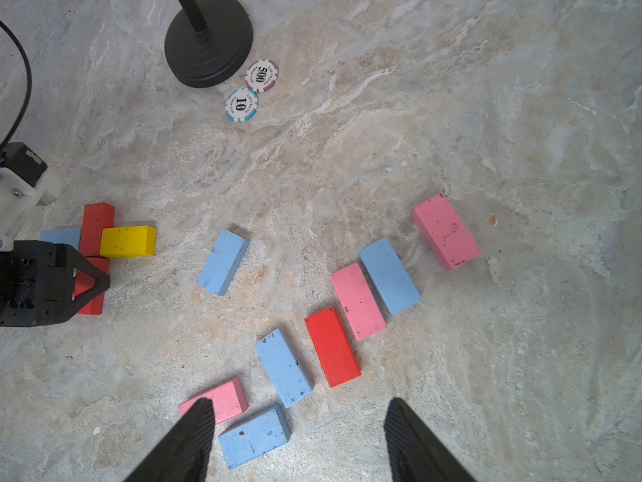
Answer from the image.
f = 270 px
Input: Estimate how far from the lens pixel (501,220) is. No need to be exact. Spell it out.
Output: Two hundred sixty millimetres.
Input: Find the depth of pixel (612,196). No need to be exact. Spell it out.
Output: Two hundred fifty-three millimetres.
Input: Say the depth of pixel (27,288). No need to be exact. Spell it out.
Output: Two hundred three millimetres.
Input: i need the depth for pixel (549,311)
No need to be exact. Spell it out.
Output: Two hundred forty millimetres.
